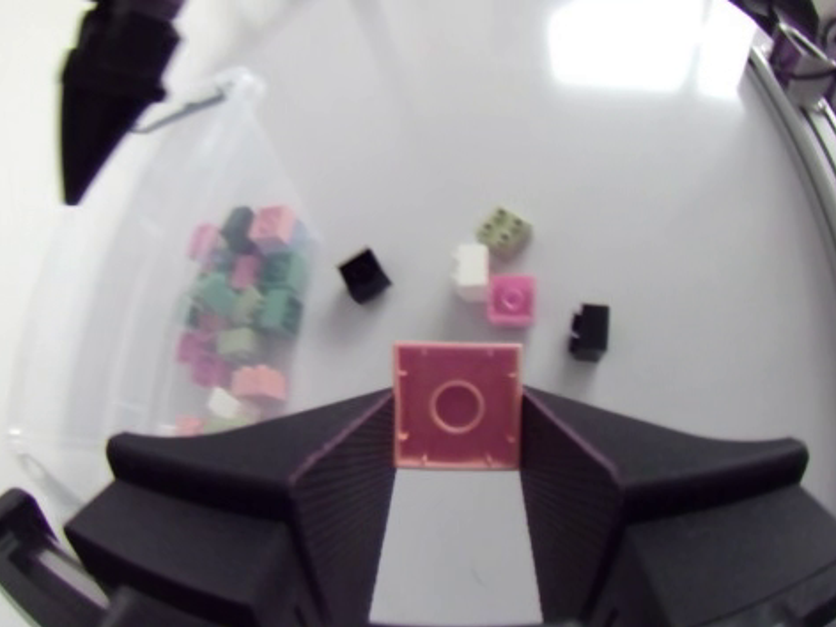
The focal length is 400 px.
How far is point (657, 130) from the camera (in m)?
0.339
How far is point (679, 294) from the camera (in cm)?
27.3
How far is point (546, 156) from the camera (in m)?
0.346
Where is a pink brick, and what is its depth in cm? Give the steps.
Pixel: (510, 286)
Opposite edges: (510, 275), (510, 326)
Size in the image = 326 - 275 = 51 px
Physical size ≈ 3.6 cm
Depth = focal length * physical size / size in the image = 400 * 3.6 / 51 = 28.2 cm
